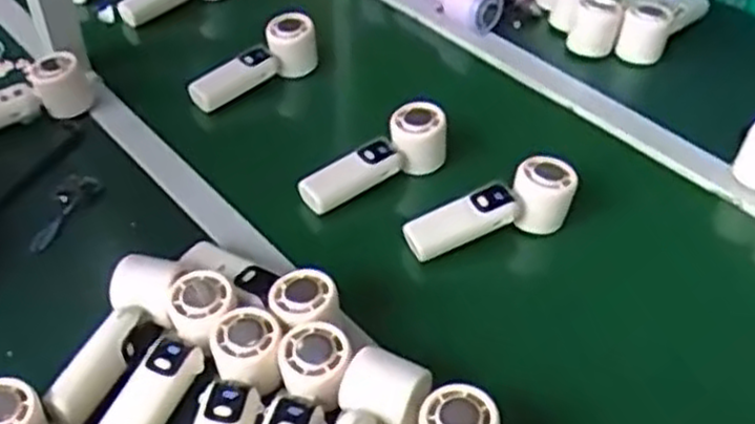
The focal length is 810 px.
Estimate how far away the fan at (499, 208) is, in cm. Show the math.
Edges: (417, 259), (577, 173)
Actual size ≈ 17.4 cm
Size in the image = √((577 − 417)² + (259 − 173)²) = 182 px
Distance = focal length × actual size / size in the image = 810 × 17.4 / 182 = 77.4 cm
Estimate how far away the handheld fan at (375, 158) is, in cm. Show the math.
Edges: (313, 212), (445, 114)
Actual size ≈ 16.8 cm
Size in the image = √((445 − 313)² + (212 − 114)²) = 164 px
Distance = focal length × actual size / size in the image = 810 × 16.8 / 164 = 83.0 cm
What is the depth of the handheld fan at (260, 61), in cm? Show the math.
Edges: (187, 87), (316, 36)
Actual size ≈ 16.5 cm
Size in the image = √((316 − 187)² + (87 − 36)²) = 139 px
Distance = focal length × actual size / size in the image = 810 × 16.5 / 139 = 96.2 cm
